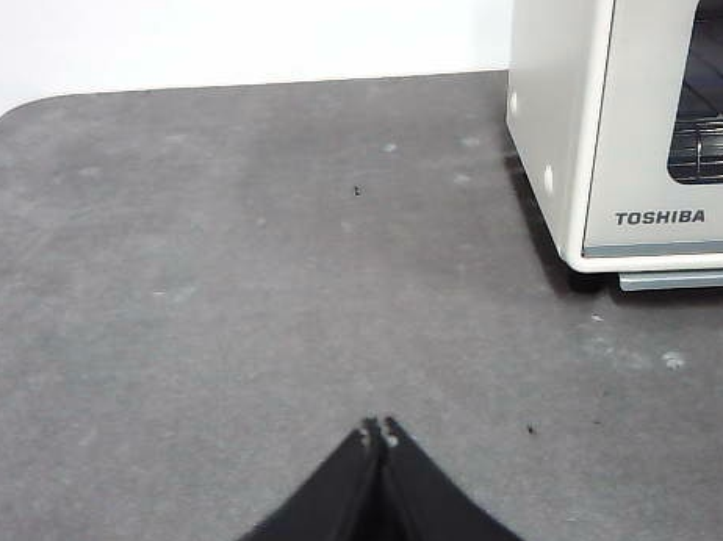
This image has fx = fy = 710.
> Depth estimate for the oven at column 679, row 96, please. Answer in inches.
~12.0 in.
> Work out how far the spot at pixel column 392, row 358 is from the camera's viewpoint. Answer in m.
~0.341 m.
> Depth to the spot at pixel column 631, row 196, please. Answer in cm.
~33.0 cm.
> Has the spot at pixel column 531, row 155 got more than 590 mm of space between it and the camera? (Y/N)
N.
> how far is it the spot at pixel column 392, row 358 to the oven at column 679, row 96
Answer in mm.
~172 mm.
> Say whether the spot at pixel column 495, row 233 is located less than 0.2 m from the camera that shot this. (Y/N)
N.
